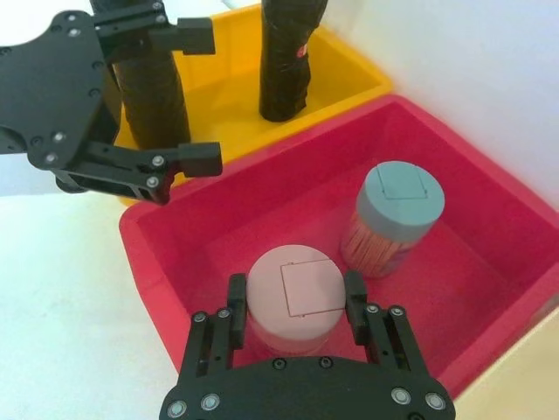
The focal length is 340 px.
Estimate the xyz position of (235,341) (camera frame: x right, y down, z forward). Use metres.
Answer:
(-0.018, 0.051, 0.132)

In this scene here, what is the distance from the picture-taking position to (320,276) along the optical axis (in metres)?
0.148

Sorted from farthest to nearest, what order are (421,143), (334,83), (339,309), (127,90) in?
1. (334,83)
2. (421,143)
3. (127,90)
4. (339,309)

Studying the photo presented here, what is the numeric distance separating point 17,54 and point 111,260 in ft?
0.490

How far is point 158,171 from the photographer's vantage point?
0.147m

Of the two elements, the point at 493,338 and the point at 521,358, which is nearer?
the point at 493,338

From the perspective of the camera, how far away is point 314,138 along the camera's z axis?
252 millimetres

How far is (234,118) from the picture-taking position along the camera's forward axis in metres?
0.349

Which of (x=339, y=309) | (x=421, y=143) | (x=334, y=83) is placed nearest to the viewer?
(x=339, y=309)

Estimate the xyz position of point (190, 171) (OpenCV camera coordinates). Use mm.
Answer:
(-42, -17, 158)

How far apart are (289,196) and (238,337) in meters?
0.167

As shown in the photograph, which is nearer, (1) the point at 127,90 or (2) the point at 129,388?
(2) the point at 129,388

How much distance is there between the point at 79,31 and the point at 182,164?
8.6 cm

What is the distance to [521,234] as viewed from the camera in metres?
0.234

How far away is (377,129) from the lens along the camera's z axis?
11.58 inches

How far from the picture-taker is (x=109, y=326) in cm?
23.3

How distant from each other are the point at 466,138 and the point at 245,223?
194mm

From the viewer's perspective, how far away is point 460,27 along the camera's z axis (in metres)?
0.254

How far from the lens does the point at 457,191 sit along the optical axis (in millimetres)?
262

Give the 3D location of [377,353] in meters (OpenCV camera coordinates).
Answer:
(0.035, 0.052, 0.124)

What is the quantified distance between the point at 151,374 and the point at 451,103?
0.992 ft

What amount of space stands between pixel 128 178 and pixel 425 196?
16.2 cm

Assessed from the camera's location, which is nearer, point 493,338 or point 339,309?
point 339,309
